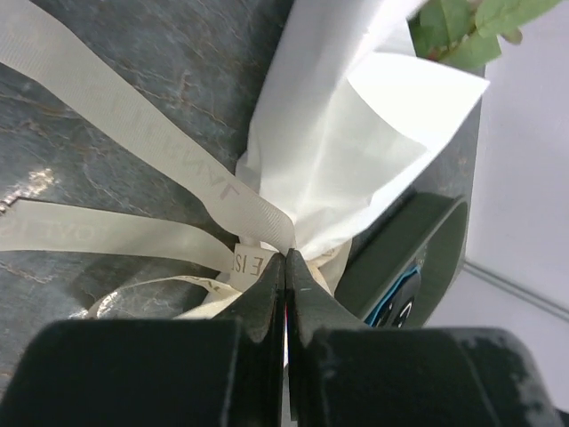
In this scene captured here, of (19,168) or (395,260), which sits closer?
(19,168)

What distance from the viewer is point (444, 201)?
44.5 centimetres

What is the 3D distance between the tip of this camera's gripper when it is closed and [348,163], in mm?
77

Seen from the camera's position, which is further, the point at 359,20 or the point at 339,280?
the point at 339,280

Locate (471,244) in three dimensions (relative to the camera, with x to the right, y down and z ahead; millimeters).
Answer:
(487, 78, 925)

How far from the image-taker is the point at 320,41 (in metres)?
0.167

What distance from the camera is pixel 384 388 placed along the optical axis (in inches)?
1.17

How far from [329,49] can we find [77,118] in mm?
122

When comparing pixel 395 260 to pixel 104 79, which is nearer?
pixel 104 79

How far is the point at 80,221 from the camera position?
0.180 metres

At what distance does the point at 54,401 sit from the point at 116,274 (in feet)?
0.650

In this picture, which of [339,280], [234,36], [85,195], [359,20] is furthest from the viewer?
[339,280]

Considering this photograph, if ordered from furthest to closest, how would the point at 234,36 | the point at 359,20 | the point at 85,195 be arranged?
the point at 234,36
the point at 85,195
the point at 359,20

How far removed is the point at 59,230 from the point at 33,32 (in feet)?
0.295

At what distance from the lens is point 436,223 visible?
16.39 inches

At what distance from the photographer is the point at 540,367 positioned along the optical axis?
32.60 inches

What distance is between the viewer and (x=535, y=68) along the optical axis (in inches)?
18.68

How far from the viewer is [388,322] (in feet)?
1.518

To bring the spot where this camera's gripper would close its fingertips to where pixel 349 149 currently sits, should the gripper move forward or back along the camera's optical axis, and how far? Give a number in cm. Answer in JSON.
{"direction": "forward", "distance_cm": 4.2}

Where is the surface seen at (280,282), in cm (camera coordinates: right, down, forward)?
(-0.3, 2.1, 10.9)

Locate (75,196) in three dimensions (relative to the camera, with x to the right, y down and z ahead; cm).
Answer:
(-10.8, -1.0, 17.3)

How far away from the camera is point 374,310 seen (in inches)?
15.05

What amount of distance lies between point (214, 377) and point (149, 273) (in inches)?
8.37

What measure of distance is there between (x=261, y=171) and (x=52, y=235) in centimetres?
11.3

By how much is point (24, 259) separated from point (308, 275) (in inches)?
5.77

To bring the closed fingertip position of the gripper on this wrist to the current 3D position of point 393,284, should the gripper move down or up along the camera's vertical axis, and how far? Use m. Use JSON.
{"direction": "down", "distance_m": 0.058}

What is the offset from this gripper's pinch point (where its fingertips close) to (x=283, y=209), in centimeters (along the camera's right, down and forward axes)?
(-0.2, -2.2, 6.0)
